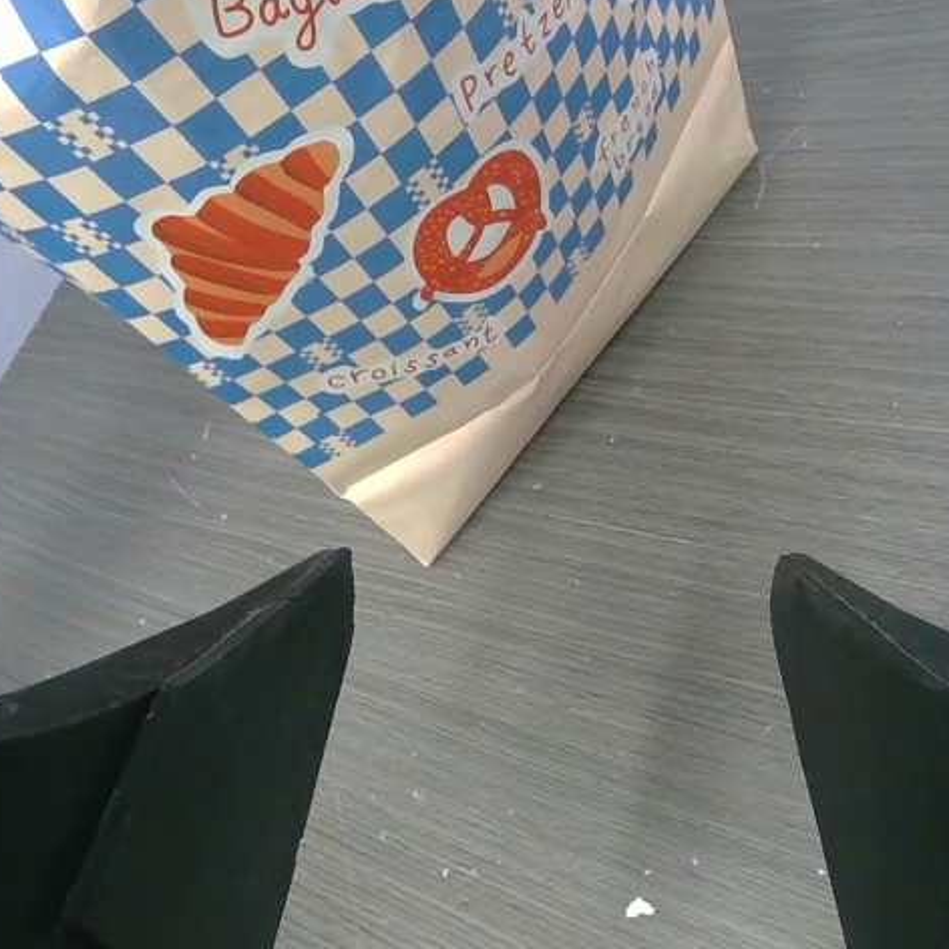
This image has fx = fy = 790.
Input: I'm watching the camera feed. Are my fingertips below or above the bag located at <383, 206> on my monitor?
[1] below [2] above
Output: [1]
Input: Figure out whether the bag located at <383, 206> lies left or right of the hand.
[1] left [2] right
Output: [1]
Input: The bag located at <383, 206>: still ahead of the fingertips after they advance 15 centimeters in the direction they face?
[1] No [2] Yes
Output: [1]
